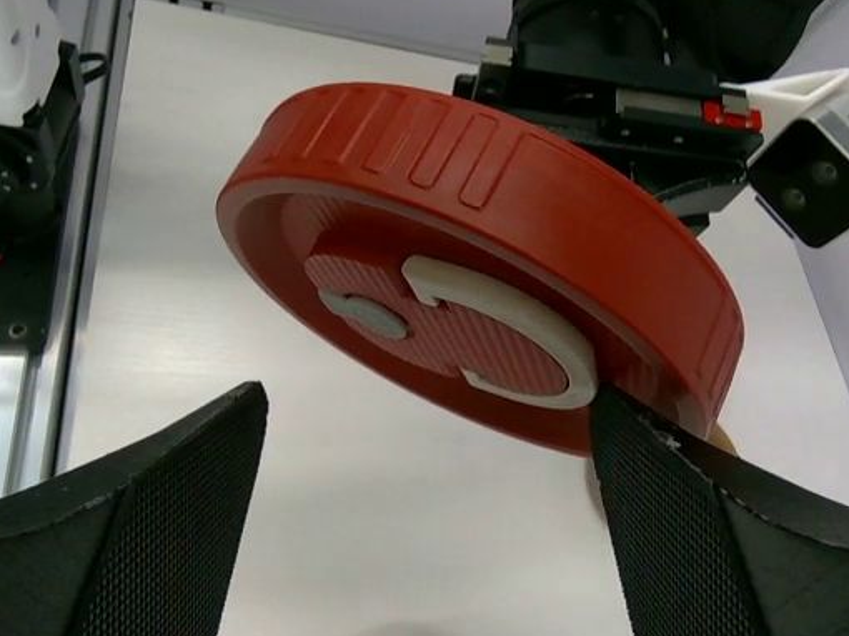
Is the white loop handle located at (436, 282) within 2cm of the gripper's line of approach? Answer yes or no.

No.

